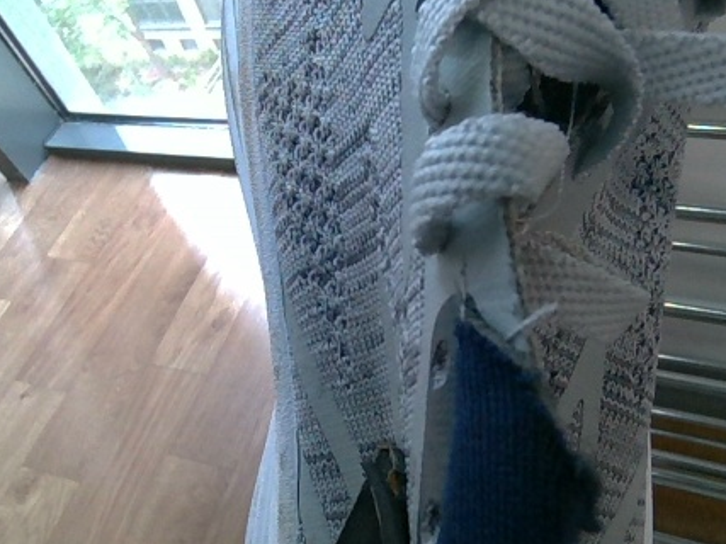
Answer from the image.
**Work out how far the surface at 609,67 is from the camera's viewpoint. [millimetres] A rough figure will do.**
71 mm.

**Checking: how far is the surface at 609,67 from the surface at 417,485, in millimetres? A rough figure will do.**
About 48 mm.

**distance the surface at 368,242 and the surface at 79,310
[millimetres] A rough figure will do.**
Roughly 1102 mm.

